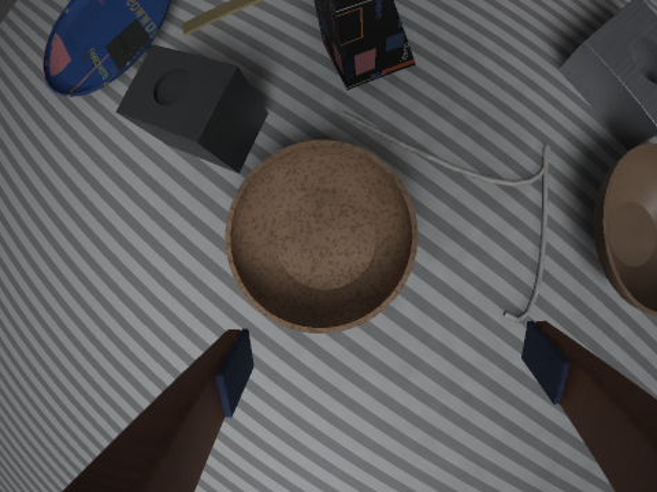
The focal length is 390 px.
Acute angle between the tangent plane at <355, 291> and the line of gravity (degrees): 50
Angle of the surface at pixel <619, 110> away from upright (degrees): 0
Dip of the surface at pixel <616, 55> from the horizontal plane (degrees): 0
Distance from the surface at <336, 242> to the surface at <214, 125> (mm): 101
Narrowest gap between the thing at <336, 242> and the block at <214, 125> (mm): 21
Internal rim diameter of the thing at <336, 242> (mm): 101
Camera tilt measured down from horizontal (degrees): 83
